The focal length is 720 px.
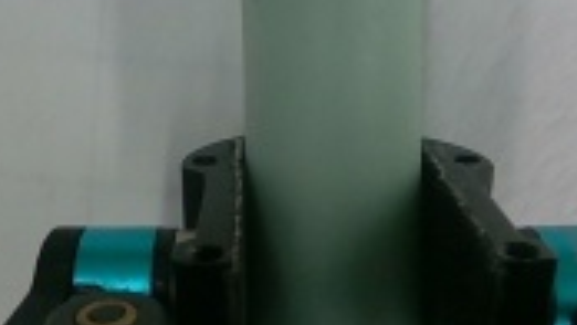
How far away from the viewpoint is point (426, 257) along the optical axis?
0.269 feet

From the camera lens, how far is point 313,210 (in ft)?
0.252

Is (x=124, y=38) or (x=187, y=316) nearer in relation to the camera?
(x=187, y=316)

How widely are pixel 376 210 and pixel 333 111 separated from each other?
0.012 m

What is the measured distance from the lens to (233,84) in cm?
11.2

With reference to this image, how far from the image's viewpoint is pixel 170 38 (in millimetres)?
111

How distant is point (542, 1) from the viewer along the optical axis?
10.9 cm

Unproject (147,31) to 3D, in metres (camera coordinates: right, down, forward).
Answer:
(-0.022, -0.020, 0.111)

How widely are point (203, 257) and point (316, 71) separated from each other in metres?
0.022

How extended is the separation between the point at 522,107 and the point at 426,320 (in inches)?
1.76

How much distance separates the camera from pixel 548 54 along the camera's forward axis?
111mm

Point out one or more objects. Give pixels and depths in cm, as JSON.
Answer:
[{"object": "whisk", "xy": [333, 107], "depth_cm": 7.4}]

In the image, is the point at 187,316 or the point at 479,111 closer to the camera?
the point at 187,316

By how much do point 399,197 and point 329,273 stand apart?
0.037ft

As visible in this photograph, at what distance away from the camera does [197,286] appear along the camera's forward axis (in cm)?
6.5

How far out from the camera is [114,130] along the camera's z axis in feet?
0.373

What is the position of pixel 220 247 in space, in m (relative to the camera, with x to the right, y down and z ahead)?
(-0.006, 0.008, 0.068)
